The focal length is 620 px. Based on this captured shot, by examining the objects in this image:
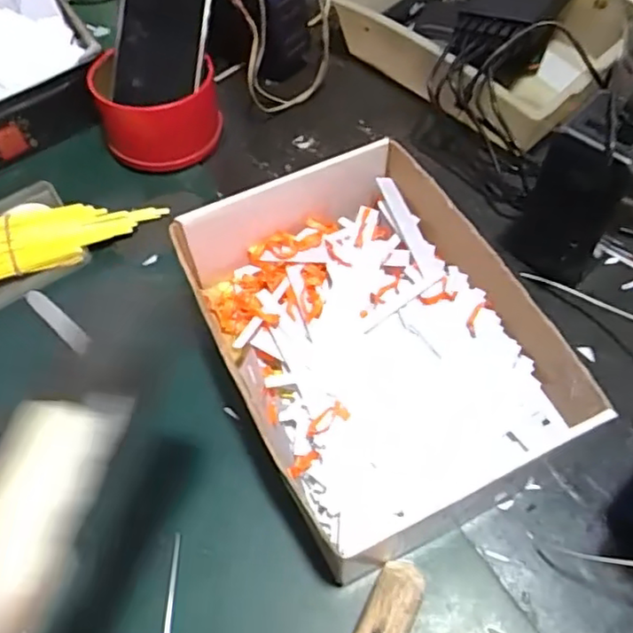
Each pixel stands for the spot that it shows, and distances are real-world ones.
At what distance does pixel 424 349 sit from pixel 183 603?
21.2cm

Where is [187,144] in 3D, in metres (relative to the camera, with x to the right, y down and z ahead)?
(-0.111, -0.148, 0.531)

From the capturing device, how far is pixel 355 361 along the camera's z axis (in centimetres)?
40.3

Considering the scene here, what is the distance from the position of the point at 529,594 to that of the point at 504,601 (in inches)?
0.62

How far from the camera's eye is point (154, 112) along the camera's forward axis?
0.497 metres

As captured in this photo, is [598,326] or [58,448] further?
[598,326]

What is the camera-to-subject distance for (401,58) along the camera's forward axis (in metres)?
0.567

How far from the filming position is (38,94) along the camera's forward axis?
20.06 inches

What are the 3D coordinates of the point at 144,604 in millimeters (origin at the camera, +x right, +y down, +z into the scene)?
(-101, 169, 366)

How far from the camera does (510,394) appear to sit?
38.1cm

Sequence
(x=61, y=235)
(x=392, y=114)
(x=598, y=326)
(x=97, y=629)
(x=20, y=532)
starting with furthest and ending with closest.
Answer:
(x=392, y=114), (x=61, y=235), (x=598, y=326), (x=97, y=629), (x=20, y=532)

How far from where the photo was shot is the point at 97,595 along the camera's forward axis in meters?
0.367

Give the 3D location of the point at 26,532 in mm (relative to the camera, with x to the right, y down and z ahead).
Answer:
(-95, 70, 202)

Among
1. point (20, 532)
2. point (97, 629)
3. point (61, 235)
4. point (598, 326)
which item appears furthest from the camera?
point (61, 235)

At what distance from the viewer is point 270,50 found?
569 millimetres

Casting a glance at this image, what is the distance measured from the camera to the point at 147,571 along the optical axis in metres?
0.375

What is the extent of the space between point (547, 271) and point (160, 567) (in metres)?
0.337

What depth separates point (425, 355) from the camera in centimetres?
40.0

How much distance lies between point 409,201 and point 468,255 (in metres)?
0.070

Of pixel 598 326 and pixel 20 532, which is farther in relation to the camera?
pixel 598 326

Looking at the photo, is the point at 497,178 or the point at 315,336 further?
the point at 497,178

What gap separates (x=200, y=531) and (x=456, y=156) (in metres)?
0.371

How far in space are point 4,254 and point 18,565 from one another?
34.6 cm
